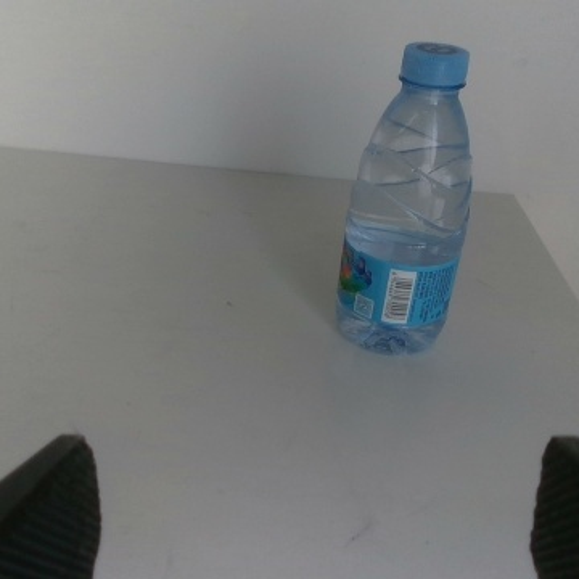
Input: Exercise: find the lateral displacement from the fingertips to the bottle.
Output: Roughly 5.9 cm right for the bottle.
Input: Distance the end effector must still advance to draw even with the bottle?
Output: Roughly 26.7 cm ahead of the tips.
